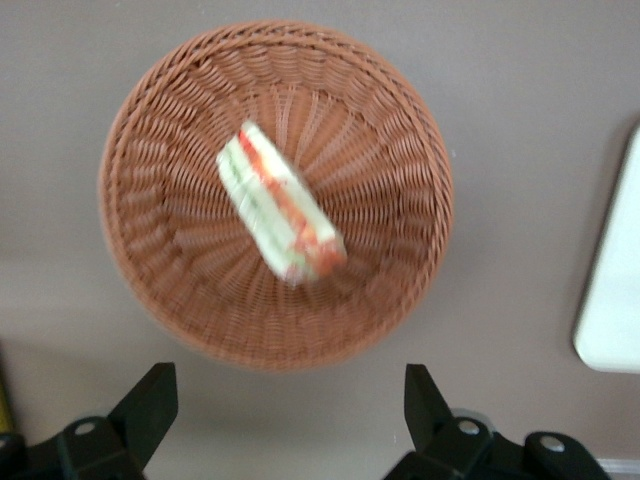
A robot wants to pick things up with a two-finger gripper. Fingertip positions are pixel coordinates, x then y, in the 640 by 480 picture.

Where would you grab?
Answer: [[258, 258], [319, 190]]

